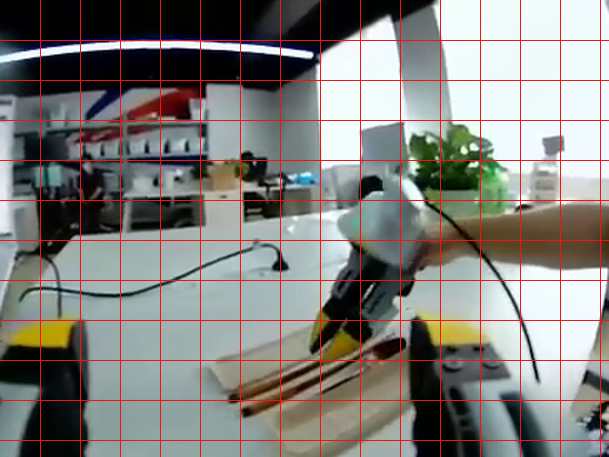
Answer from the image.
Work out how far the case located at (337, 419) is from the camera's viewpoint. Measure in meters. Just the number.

0.24

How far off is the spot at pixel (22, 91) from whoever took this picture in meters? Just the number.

3.04

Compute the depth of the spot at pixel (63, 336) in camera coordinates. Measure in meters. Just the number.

0.08

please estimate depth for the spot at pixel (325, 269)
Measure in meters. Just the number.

0.66

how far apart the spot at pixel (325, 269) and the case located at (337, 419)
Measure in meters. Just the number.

0.43

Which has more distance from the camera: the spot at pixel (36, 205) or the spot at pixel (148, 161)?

spot at pixel (148, 161)

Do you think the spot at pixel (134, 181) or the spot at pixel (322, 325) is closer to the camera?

spot at pixel (322, 325)

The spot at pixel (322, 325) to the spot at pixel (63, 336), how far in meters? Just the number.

0.28

